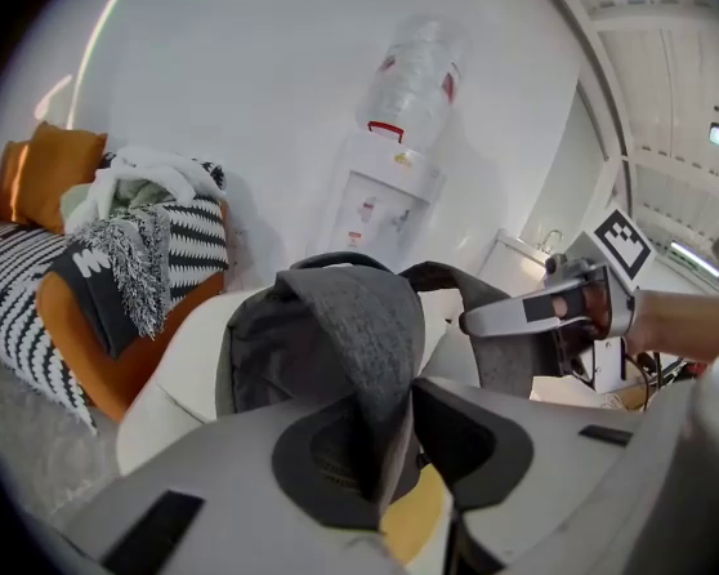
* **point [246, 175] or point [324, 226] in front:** point [324, 226]
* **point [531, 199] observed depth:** 886 mm
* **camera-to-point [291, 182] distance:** 659 mm
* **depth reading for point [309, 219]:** 745 mm
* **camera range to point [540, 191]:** 865 mm
